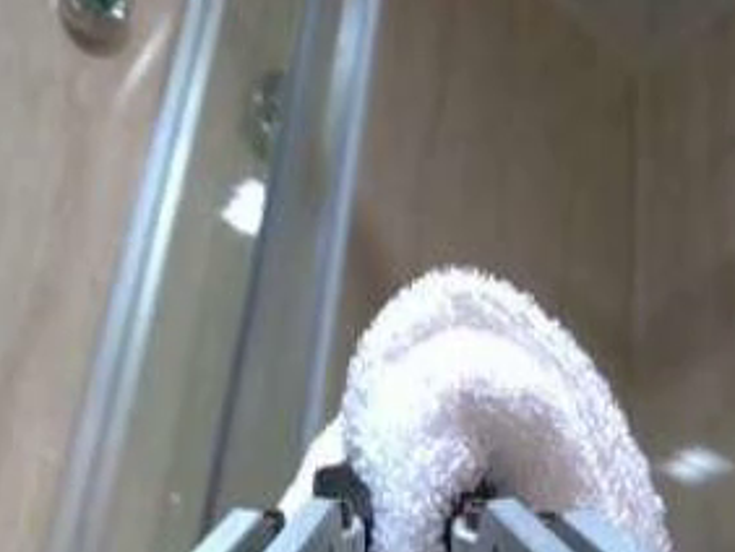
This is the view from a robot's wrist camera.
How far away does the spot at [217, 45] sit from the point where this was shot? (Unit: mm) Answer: Depth: 1100 mm.
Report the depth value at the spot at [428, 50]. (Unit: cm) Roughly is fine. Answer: Somewhere near 133 cm.
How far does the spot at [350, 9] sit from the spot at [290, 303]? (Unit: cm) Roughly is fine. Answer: Roughly 22 cm in a straight line.
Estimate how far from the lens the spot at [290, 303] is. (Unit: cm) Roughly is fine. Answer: Somewhere near 62 cm.
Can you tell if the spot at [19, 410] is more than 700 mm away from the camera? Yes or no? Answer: Yes.
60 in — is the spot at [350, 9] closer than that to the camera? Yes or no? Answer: Yes.
